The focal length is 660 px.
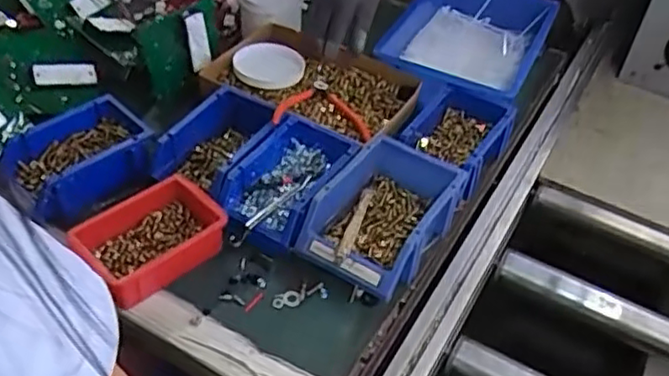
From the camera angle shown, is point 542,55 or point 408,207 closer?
point 408,207

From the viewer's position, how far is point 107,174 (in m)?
0.79

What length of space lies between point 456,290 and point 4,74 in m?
0.65

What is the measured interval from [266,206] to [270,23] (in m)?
0.35

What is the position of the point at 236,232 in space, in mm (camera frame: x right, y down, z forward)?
(-110, 50, 742)

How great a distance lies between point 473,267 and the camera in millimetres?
799

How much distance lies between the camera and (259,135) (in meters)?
0.79

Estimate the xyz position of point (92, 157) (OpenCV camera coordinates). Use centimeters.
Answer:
(-28.8, -3.7, 79.2)

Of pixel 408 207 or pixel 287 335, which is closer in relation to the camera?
pixel 287 335

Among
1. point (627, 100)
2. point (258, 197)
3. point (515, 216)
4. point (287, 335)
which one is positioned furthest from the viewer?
point (627, 100)

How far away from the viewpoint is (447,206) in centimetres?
76.0

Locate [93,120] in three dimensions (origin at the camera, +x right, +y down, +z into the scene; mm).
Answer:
(-304, -85, 837)

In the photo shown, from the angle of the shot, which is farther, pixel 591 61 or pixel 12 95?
pixel 591 61

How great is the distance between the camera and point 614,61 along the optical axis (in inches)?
41.45

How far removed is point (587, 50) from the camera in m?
1.07

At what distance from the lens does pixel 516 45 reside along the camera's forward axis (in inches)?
40.32

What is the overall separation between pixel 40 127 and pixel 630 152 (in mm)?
810

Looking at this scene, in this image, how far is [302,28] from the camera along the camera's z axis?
99.5 cm

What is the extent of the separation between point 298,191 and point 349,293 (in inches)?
5.45

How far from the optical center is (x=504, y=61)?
990 millimetres

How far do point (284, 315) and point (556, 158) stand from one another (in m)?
0.49

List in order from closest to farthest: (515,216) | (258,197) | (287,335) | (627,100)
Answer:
(287,335) < (258,197) < (515,216) < (627,100)

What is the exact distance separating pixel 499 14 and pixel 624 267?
1.488ft
